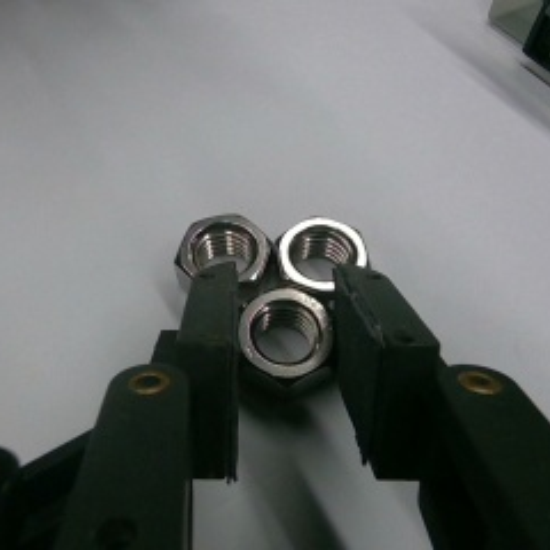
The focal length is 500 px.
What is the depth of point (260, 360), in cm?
8.8
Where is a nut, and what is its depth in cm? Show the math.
Position in the image: (223, 237)
Endpoints: (176, 255), (272, 245)
Size in pixels = sqrt((272 - 176)**2 + (255 - 245)**2) = 97 px
True size ~ 2.0 cm
Depth = focal length * true size / size in pixels = 500 * 2.0 / 97 = 10.3 cm
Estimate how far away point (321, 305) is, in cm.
9.5
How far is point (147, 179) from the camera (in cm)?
14.4
